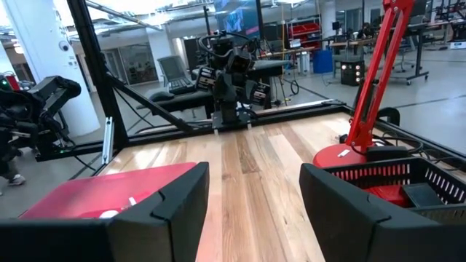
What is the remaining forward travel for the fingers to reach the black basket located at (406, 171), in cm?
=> Looking down the gripper's axis, the fingertips are behind the black basket located at (406, 171) by 21.6 cm.
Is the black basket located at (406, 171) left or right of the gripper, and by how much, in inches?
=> Seen from the wrist camera, the black basket located at (406, 171) is offset from the fingertips by 9.9 in right.
